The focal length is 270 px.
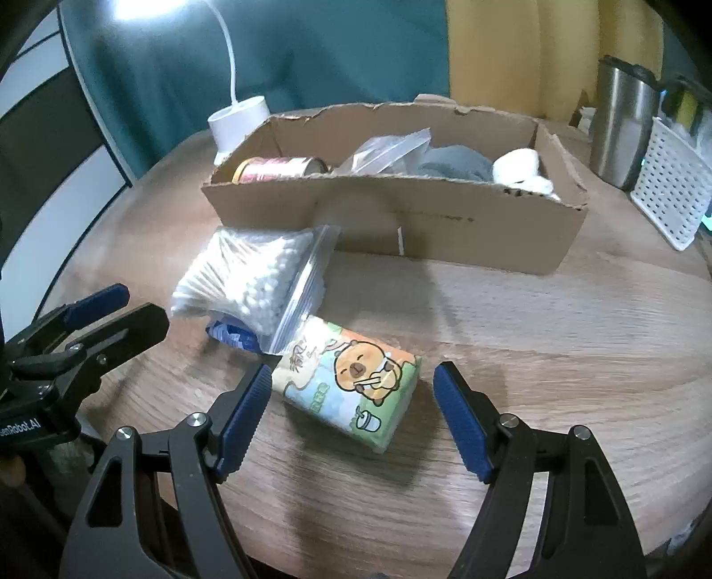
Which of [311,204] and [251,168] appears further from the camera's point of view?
[251,168]

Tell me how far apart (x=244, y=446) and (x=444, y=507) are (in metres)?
0.094

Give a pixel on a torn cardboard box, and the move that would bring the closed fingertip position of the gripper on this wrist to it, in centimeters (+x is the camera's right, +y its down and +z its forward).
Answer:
[444, 231], offset (5.1, -7.0, 2.1)

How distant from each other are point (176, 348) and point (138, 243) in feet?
0.663

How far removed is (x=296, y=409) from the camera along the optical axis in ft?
0.440

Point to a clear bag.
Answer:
(386,146)

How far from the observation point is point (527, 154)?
0.521 feet

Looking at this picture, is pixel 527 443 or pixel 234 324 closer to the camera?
pixel 527 443

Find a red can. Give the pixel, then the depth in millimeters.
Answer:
(275, 169), 172 millimeters

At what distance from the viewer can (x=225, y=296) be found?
135 millimetres

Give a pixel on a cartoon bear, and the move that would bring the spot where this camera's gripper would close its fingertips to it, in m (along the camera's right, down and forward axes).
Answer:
[351,377], offset (-0.002, 0.001, -0.016)

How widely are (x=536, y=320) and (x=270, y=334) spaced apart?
0.495 ft

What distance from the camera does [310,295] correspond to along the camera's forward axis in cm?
14.9

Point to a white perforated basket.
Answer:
(671, 196)

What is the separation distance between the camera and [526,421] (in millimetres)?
108

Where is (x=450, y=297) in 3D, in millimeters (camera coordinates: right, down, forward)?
(57, 5, 158)

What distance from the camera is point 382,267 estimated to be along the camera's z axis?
18.0cm

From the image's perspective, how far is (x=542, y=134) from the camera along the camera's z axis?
154 mm

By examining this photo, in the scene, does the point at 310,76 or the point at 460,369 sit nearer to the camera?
the point at 460,369

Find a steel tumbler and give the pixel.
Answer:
(622, 120)

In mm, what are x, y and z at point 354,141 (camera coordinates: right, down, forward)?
(0, -138, 229)

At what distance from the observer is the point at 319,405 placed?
109mm

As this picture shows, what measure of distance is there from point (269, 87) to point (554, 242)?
540 millimetres
